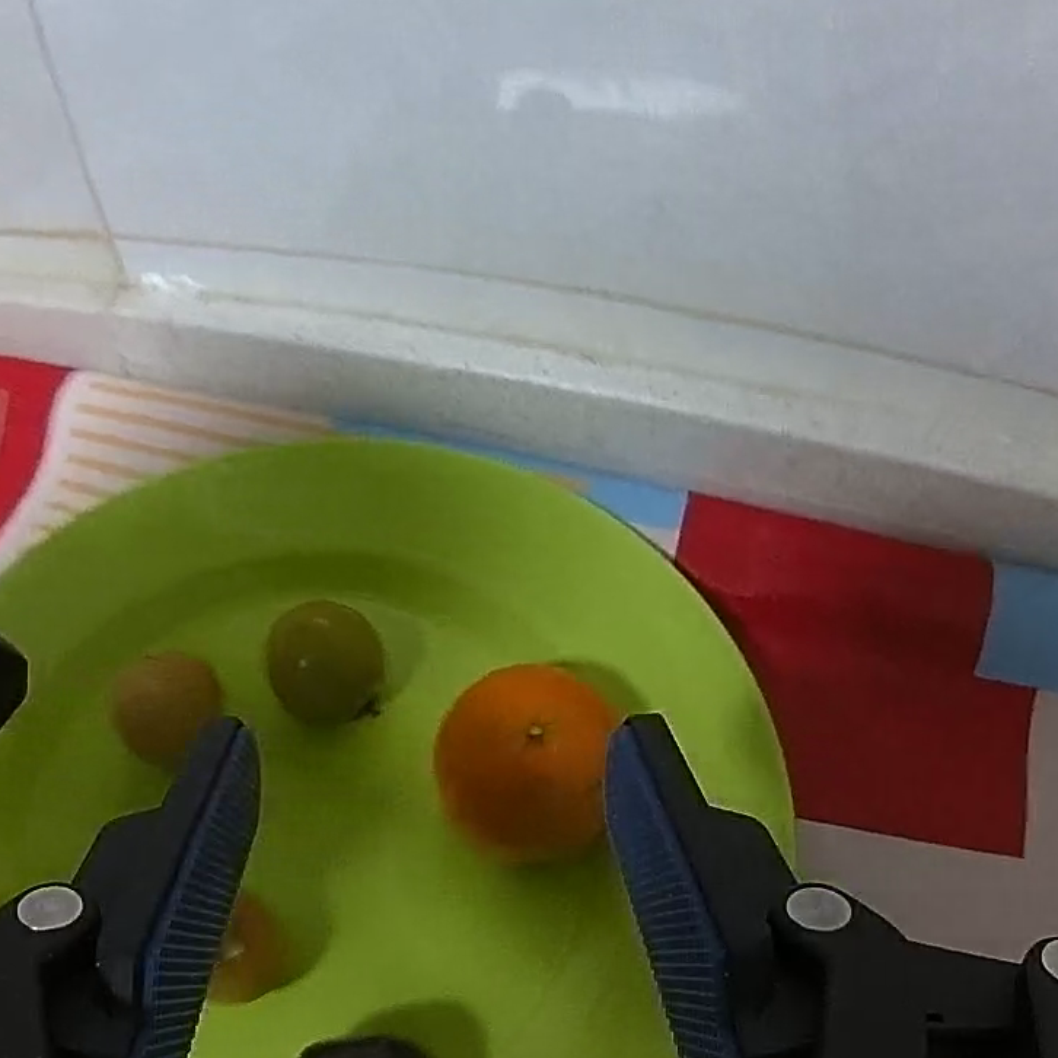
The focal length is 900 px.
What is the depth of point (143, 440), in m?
0.272
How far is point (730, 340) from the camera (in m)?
0.211
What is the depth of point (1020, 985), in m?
0.061
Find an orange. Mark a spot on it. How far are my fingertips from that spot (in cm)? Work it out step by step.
Where the fingertips would meet: at (439, 744), depth ≈ 12.9 cm
Orange: at (525, 758), depth ≈ 16.7 cm
Ahead = object depth − fingertip depth = 16.7 − 12.9 = 3.8 cm
Right of the fingertips ≈ 1.7 cm
Down from the fingertips ≈ 1.4 cm
Total distance = √(ahead² + right² + down²) = √(3.8² + 1.7² + 1.4²) = 4.4 cm
